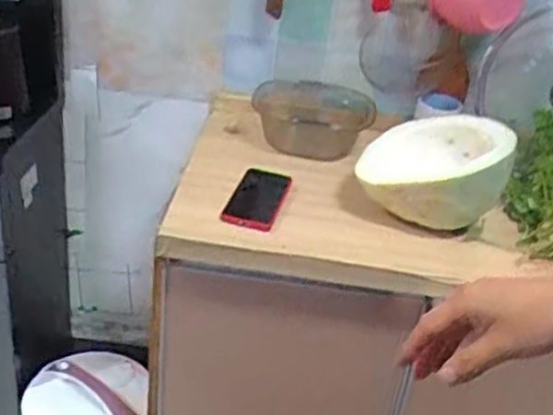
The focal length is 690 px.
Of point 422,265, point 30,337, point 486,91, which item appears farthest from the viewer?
point 30,337

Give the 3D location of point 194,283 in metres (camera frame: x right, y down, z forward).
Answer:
(-0.126, 0.116, 1.054)

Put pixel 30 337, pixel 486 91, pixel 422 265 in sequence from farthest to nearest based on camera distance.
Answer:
pixel 30 337 > pixel 486 91 > pixel 422 265

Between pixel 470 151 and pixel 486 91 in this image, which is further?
pixel 486 91

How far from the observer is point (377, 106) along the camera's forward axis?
127.7cm

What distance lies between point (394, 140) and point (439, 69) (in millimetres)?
231

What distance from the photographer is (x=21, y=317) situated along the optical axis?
4.849 feet

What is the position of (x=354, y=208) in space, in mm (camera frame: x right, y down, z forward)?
(124, 2, 1106)

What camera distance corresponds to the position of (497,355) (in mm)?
460

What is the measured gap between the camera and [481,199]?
3.231 ft

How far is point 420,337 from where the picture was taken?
0.495 metres

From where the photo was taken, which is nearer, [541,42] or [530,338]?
[530,338]

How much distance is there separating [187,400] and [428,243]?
1.639ft

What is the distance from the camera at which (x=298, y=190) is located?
43.89 inches

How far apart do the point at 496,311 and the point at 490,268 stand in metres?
0.591

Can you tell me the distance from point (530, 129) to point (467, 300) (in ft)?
2.929

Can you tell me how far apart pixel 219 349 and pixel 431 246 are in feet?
1.297

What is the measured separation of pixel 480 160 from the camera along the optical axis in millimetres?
986

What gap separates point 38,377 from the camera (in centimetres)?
132.4

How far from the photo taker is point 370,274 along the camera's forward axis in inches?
38.54

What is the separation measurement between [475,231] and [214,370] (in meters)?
0.490

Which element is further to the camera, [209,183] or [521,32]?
[521,32]

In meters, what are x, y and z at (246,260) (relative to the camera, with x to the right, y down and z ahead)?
(-0.041, 0.073, 0.949)
